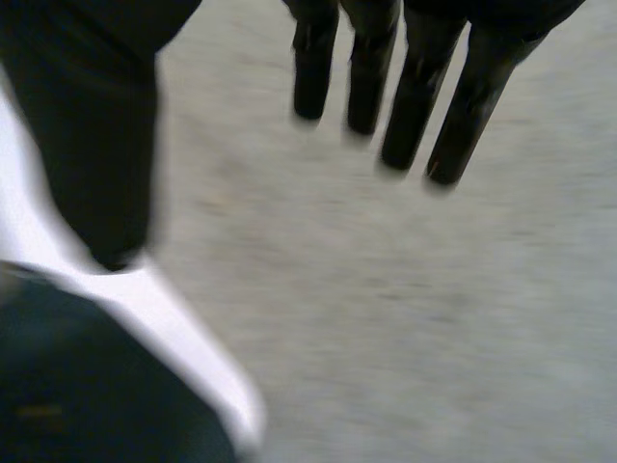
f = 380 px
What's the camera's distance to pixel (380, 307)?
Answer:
Approx. 47.0 centimeters
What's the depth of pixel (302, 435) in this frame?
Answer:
Approx. 48.7 centimeters
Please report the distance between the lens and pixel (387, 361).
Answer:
Approx. 47.5 centimeters
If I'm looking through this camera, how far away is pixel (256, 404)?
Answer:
Approx. 48.7 centimeters
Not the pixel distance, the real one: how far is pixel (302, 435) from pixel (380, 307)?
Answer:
Approx. 19.6 centimeters
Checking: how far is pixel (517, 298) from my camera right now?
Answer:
Approx. 46.2 centimeters
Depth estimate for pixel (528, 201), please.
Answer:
Approx. 45.3 centimeters
